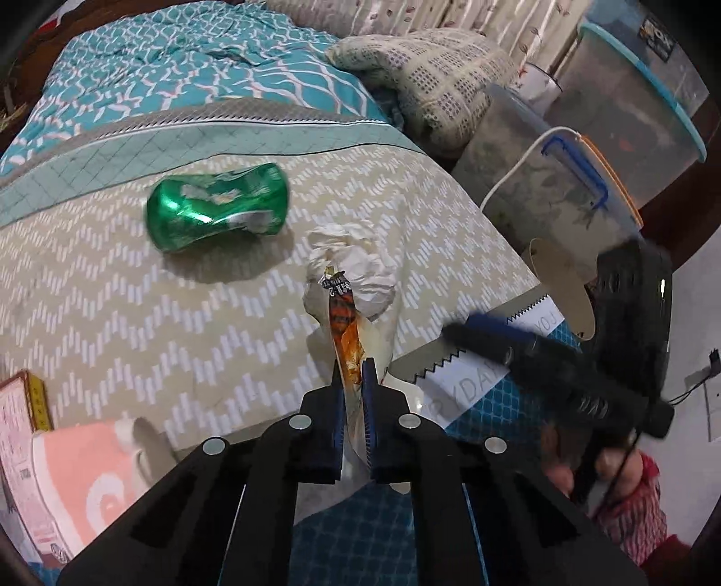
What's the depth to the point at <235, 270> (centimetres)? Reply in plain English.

The point at <235, 270> lies at roughly 18.9 cm from the camera.

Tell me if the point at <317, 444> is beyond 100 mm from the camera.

no

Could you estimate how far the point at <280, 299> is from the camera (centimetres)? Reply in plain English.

The point at <280, 299> sits 19.0 cm from the camera.

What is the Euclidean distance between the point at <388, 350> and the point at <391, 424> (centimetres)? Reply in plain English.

The direct distance between the point at <388, 350> and the point at <391, 424> works out to 11.0 cm.

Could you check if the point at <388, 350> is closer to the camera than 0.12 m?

no

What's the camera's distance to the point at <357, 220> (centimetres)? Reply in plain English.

The estimated depth of the point at <357, 220> from the camera is 26.3 cm.

